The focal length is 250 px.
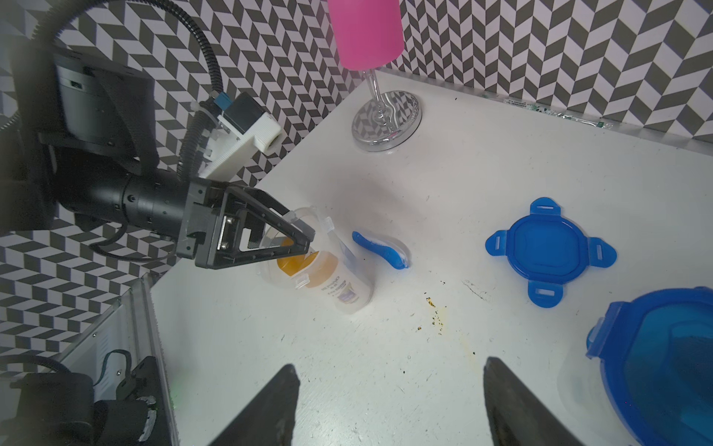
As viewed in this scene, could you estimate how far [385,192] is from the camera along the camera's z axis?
0.430 metres

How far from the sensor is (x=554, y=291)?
0.901ft

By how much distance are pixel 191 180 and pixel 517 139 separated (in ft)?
1.431

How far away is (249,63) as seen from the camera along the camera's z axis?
49.7 cm

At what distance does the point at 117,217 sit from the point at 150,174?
0.043 metres

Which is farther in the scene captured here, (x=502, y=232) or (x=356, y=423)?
(x=502, y=232)

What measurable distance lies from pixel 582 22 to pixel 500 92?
0.456ft

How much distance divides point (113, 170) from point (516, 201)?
17.20 inches

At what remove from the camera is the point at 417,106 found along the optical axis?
1.631 ft

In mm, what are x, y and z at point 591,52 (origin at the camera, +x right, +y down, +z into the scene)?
(279, -222, 324)

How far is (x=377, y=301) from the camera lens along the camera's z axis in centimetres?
33.8

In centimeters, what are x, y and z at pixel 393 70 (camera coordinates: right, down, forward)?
(4.4, -37.6, 61.5)

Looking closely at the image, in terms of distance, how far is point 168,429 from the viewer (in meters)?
0.349

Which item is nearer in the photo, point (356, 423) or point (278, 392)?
point (278, 392)

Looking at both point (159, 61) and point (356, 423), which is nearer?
point (356, 423)

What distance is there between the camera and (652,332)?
13.2cm

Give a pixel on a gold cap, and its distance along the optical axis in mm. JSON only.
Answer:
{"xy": [293, 264], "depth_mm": 261}

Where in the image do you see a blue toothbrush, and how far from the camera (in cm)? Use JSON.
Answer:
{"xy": [382, 250], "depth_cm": 35.3}

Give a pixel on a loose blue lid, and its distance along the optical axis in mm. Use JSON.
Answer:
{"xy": [548, 250], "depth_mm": 294}

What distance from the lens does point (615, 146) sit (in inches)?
13.37
